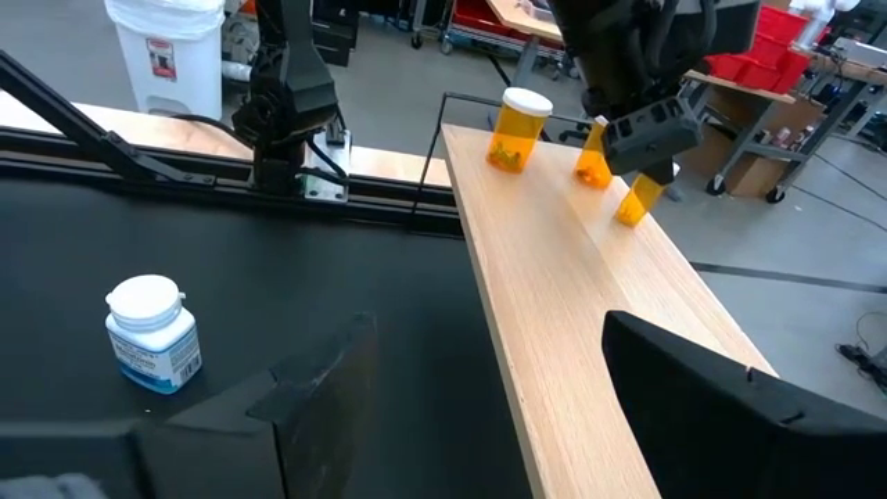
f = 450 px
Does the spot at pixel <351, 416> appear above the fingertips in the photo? No
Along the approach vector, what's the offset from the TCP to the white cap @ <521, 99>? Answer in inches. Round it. 13 inches
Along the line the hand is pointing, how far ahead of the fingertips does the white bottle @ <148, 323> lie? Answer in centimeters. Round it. 16 centimeters
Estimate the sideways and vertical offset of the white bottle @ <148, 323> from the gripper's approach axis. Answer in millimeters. 207 millimeters to the left; 92 millimeters down
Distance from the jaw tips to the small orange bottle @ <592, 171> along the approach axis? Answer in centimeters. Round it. 34 centimeters
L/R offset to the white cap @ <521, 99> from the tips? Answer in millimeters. 56 millimeters to the right
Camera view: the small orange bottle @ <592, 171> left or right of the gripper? Right
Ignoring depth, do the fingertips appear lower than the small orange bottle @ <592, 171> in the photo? Yes
